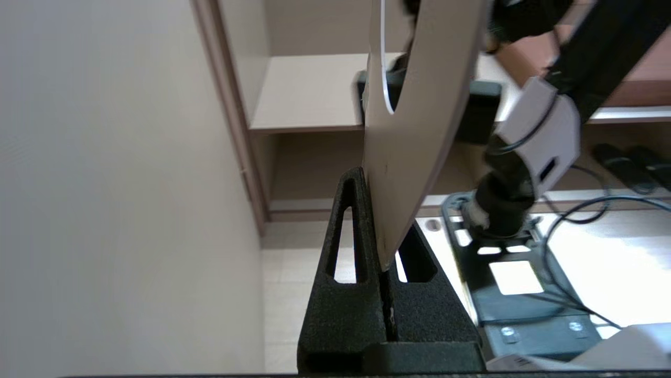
Camera-to-door at (121, 189) range?
A. 174mm
B. 370mm
B
Is the surface at (285, 279) nearer than 1600mm to the camera or not?
A. No
B. Yes
B
The door at (121, 189) and the surface at (11, 174): distance?
A. 98mm
B. 157mm
B
I'm wondering how far the surface at (80, 162) is from the surface at (626, 356).
A. 441mm
B. 773mm
A
If I drew a straight line from the surface at (324, 144) to the surface at (198, 282), how long would it be?
A. 1572mm
B. 2568mm
C. 962mm
C
How do the surface at (11, 174) and the surface at (324, 144) compare, which is closer to the camera?
A. the surface at (324, 144)
B. the surface at (11, 174)
B
depth of the surface at (626, 356)
A. 216mm
B. 131mm
A
